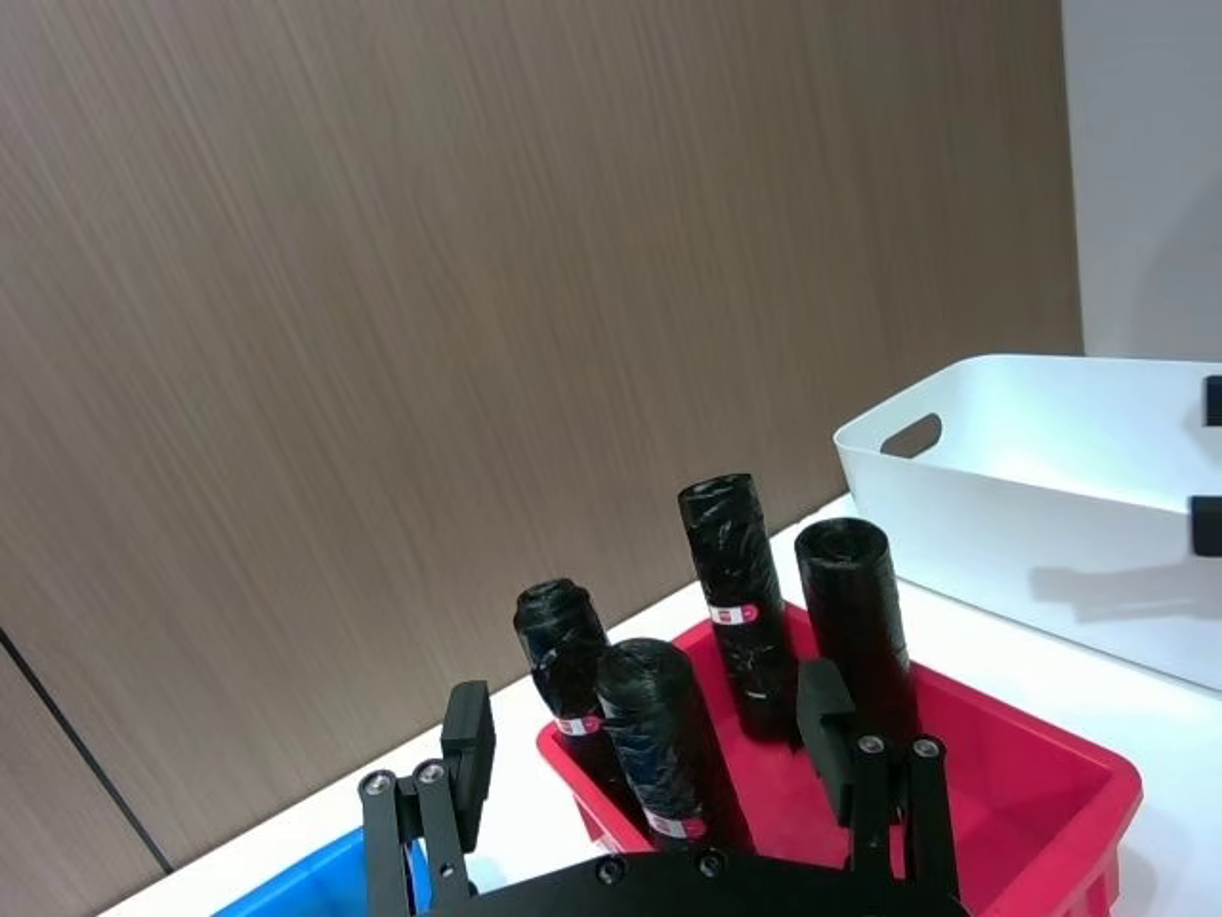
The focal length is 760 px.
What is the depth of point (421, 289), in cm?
52.5
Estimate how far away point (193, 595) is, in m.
0.495
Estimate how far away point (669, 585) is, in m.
0.666
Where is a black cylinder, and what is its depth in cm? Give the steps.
Position in the image: (659, 726)
Opposite edges: (623, 768), (715, 736)
Size in the image = √((715 - 623)² + (768 - 736)²) = 97 px
True size ≈ 4.0 cm
Distance from the camera = focal length × true size / size in the image = 760 × 4.0 / 97 = 31.3 cm
